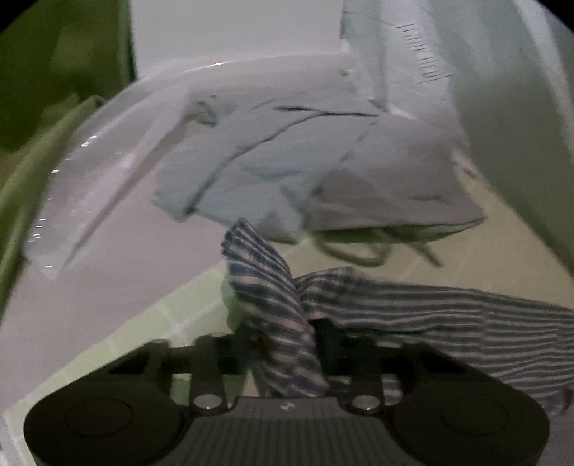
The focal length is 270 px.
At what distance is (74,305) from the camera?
0.506ft

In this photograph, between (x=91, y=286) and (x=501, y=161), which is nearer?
(x=91, y=286)

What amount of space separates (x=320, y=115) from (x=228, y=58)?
0.184 m

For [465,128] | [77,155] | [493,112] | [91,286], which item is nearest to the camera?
[91,286]

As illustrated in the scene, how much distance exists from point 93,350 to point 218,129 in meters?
0.216

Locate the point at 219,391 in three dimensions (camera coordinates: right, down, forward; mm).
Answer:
(-18, 36, 65)

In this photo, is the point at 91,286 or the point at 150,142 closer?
the point at 91,286

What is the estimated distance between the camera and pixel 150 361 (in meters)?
0.077

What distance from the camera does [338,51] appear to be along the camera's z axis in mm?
395

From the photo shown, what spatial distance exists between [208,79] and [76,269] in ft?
0.910

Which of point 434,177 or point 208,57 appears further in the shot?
point 208,57

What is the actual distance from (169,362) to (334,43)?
547 mm

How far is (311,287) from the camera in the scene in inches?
5.78

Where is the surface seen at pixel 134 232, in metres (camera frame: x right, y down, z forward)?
(-0.129, -0.022, 0.200)

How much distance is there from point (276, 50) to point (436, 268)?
15.61 inches

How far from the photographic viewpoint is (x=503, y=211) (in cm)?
29.7

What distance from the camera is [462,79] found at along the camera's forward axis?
26.7 cm

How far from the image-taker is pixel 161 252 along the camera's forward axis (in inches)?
7.54

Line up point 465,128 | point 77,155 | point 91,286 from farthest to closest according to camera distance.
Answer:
point 465,128 > point 77,155 > point 91,286

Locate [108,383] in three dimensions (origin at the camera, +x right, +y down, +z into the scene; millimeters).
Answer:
(-51, 36, 58)

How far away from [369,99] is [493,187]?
264 mm

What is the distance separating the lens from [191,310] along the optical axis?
0.553ft

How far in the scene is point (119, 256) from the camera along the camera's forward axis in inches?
7.27
